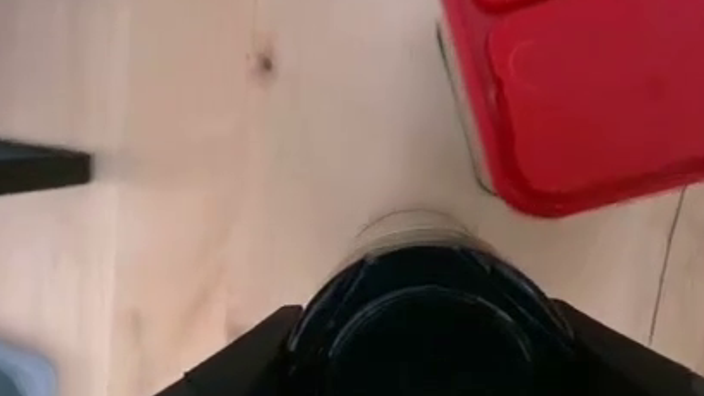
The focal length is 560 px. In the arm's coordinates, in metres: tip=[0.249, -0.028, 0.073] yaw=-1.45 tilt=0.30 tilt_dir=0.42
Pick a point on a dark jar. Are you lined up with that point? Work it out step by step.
Dark jar: pixel (431, 377)
Spot straight below the gripper: (424, 333)
Offset right in the picture ~ 0.002 m
Offset up in the picture ~ 0.000 m
Picture right, in the arm's axes = (cos(yaw), sin(yaw)) = (cos(-1.45), sin(-1.45)) = (0.121, -0.993)
Picture up, in the arm's axes = (-sin(yaw), cos(yaw)) = (0.993, 0.121)
Move = offset right * picture right + offset up * picture up = 0.002 * (0.121, -0.993) + 0.000 * (0.993, 0.121) = (0.000, -0.002) m
Target = tip + move = (0.249, -0.028) + (0.000, -0.002) = (0.249, -0.030) m
Distance to move = sqrt(0.000**2 + (-0.002)**2) = 0.002 m
Lined up (within 0.02 m)? 0.002 < 0.02, so yes
